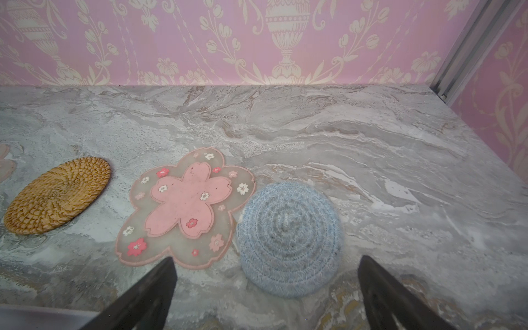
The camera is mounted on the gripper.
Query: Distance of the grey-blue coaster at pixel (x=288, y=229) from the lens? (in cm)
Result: 18.7 centimeters.
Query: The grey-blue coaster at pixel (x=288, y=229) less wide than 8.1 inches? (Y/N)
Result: Y.
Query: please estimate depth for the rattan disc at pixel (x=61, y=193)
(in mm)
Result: 231 millimeters.
